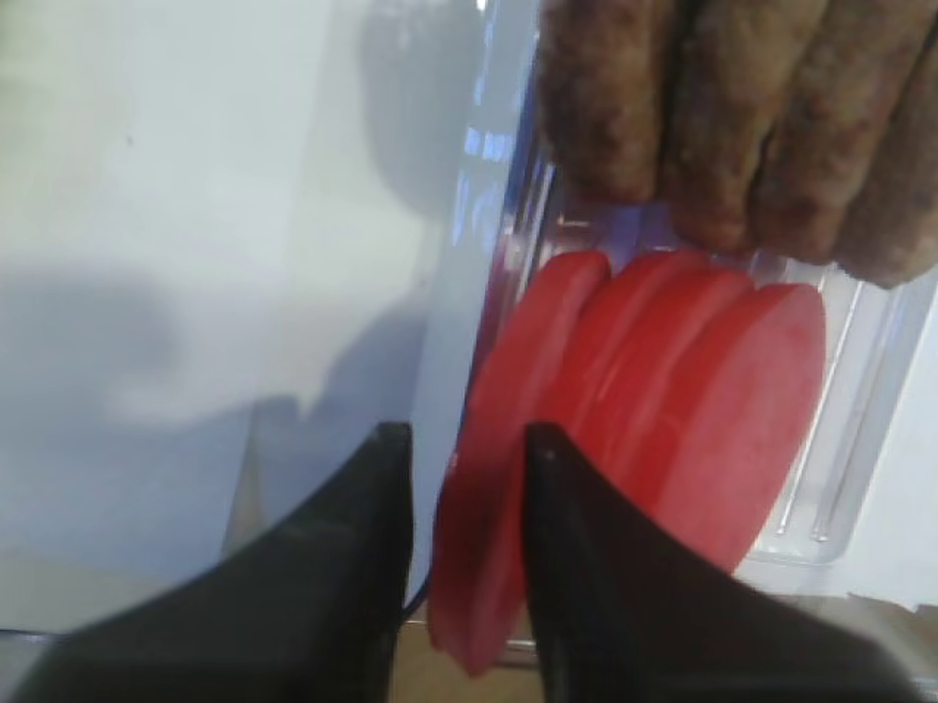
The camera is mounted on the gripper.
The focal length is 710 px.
fingertip offset to the tomato slice at (x=477, y=579): 0.0 inches right; 0.5 inches down; 0.4 inches back
